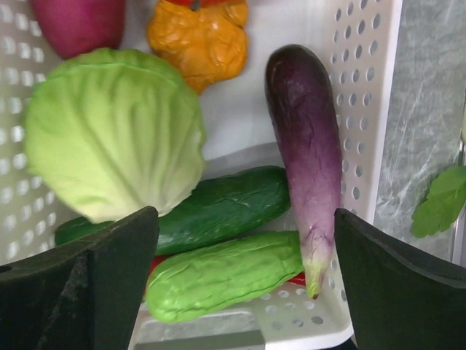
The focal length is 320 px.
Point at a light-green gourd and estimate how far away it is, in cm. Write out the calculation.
Pixel: (226, 273)
Edge pixels: (215, 244), (231, 305)
Span in the image = sqrt((231 - 215)**2 + (305 - 244)**2) = 63 px
Physical span ~ 4.1 cm
Depth = focal length * physical span / span in the image = 320 * 4.1 / 63 = 20.8 cm
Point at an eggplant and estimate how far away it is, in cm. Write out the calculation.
Pixel: (307, 146)
Edge pixels: (288, 45), (333, 251)
Span in the image = sqrt((333 - 288)**2 + (251 - 45)**2) = 211 px
Physical span ~ 14.2 cm
Depth = focal length * physical span / span in the image = 320 * 14.2 / 211 = 21.5 cm
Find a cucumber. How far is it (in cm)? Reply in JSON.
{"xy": [234, 204], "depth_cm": 21.5}
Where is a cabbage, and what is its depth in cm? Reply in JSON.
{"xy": [113, 131], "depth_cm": 14.6}
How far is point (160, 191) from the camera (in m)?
0.168
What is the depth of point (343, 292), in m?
0.218
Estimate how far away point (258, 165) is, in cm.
25.6
